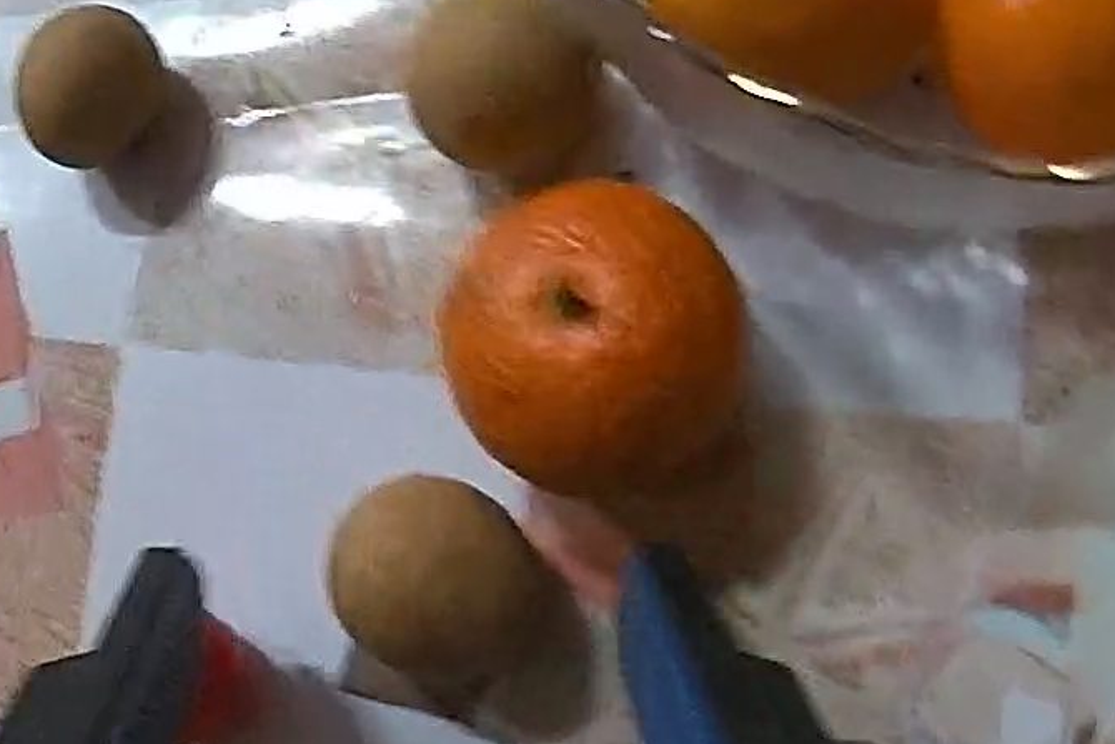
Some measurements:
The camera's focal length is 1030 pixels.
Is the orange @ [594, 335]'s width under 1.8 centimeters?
No.
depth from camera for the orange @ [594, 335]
Around 107 millimeters.
